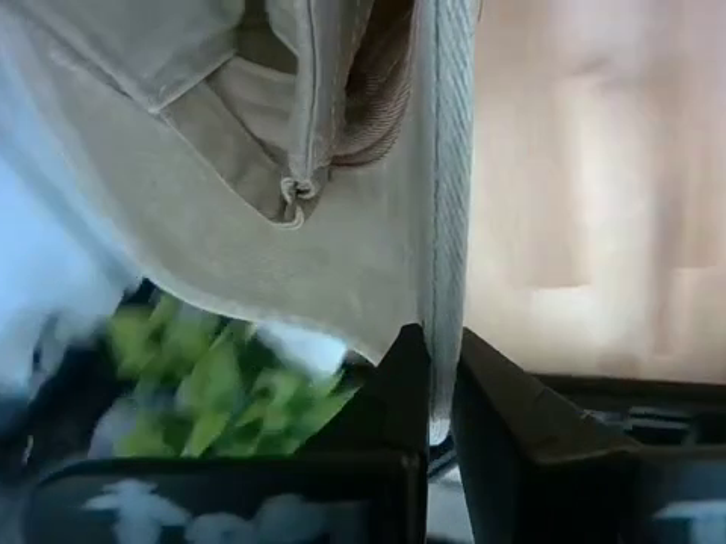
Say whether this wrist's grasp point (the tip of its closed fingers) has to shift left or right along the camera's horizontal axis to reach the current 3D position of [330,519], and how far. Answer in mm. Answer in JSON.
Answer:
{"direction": "left", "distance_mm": 21}

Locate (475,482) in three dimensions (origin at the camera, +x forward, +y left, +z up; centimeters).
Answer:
(8.1, -1.9, -3.5)

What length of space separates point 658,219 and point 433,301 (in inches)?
7.66

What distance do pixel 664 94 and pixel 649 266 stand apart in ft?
0.31

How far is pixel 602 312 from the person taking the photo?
11.14 inches

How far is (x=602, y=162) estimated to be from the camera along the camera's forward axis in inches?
8.69

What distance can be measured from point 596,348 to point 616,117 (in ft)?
0.52

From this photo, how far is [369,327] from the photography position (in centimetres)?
16.2

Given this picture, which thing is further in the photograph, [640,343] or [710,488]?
[640,343]

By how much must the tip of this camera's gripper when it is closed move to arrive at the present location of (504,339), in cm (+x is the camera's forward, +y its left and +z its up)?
(22.4, -7.9, -2.8)

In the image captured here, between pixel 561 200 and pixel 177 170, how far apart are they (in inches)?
7.00

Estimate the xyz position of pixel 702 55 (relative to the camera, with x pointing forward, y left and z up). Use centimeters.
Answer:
(17.7, -13.0, 8.3)

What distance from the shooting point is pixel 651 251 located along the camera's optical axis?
243 mm

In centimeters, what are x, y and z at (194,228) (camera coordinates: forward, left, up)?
(18.2, 6.0, 1.6)

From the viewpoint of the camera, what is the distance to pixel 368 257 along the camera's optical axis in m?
0.16

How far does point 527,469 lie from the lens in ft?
0.19

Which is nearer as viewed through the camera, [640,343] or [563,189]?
[563,189]

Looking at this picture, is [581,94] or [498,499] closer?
[498,499]

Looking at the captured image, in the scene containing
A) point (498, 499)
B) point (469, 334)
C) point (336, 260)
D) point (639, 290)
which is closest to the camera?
point (498, 499)

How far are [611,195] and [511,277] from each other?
78 millimetres

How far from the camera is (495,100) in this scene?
22.0 cm

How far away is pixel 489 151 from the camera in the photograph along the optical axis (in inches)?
9.38

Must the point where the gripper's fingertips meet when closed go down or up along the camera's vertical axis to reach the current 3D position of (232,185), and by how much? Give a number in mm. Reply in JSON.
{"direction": "up", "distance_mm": 51}

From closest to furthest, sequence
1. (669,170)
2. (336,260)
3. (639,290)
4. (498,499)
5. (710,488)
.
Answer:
(710,488) < (498,499) < (336,260) < (669,170) < (639,290)

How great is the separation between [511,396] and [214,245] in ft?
0.45

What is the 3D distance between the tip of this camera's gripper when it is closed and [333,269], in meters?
0.07

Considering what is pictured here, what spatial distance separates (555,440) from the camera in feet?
0.19
